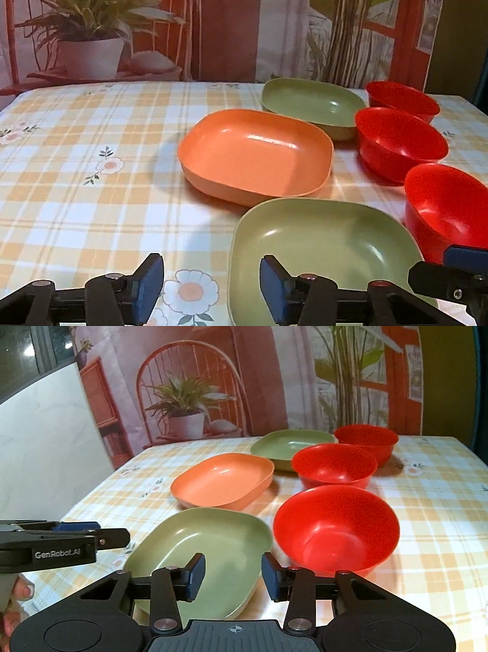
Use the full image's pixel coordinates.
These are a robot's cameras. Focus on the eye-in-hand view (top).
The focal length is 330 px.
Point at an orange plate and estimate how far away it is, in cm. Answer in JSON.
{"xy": [256, 160], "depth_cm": 35.1}
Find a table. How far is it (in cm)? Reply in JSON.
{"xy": [48, 184], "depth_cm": 32.1}
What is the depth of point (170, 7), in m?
0.554
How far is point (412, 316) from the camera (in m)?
0.071
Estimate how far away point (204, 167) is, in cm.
33.9
